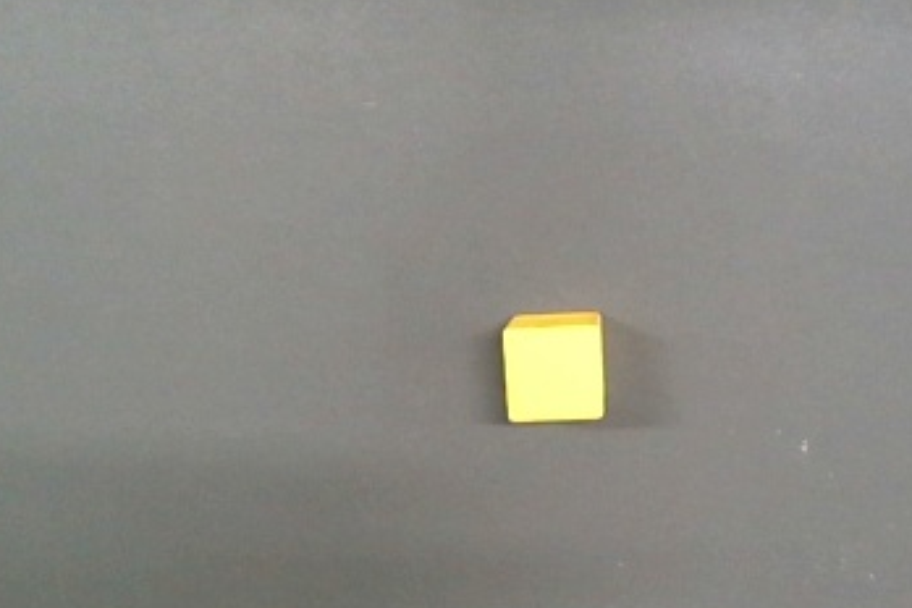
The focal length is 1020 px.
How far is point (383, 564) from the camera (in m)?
0.604
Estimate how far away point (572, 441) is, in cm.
58.6
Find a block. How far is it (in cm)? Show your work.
Location: (554, 349)
Opposite edges: (504, 369), (601, 365)
Apparent span = √((601 − 504)² + (369 − 365)²) = 97 px
Real span ≈ 5.0 cm
Distance = focal length × real span ÷ apparent span = 1020 × 5.0 ÷ 97 = 52.6 cm
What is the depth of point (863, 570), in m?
0.591
